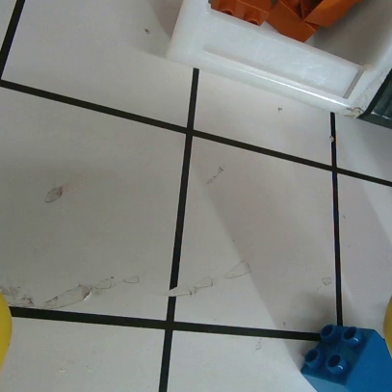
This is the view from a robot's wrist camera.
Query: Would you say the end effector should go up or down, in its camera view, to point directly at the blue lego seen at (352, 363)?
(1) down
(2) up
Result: 1
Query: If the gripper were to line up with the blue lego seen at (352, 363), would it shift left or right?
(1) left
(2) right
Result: 2
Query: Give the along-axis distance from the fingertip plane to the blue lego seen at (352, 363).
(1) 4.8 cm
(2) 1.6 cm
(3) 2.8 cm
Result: 1
